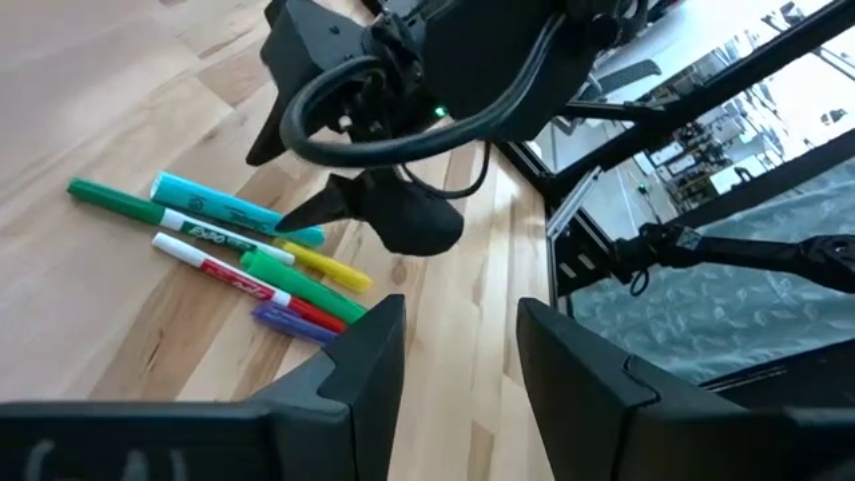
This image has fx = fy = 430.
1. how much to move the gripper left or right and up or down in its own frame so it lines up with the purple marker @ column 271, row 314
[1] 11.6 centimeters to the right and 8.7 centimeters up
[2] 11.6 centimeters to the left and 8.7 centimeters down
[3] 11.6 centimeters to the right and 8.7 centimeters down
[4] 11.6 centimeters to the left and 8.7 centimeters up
[2] 11.6 centimeters to the left and 8.7 centimeters down
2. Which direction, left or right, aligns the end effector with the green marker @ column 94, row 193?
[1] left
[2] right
[1] left
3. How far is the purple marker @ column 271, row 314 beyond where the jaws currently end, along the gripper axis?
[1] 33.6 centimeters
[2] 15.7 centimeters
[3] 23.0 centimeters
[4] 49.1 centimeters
[2] 15.7 centimeters
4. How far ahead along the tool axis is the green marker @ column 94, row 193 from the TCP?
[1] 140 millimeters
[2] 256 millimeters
[1] 140 millimeters
